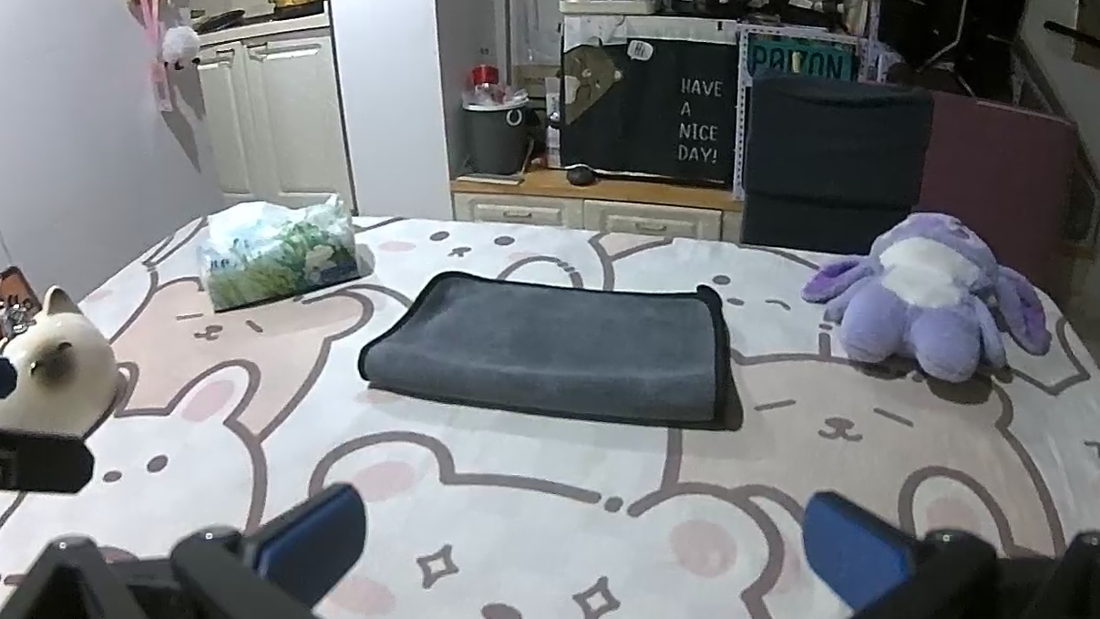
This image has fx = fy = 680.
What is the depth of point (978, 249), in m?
0.595
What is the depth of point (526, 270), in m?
0.742
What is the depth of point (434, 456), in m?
0.491
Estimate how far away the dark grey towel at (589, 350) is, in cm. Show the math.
Physical size ≈ 30.6 cm
Opposite edges: (378, 338), (729, 359)
Apparent size = √((729 - 378)² + (359 - 338)²) = 352 px
Distance from the camera = focal length × physical size / apparent size = 680 × 30.6 / 352 = 59.1 cm
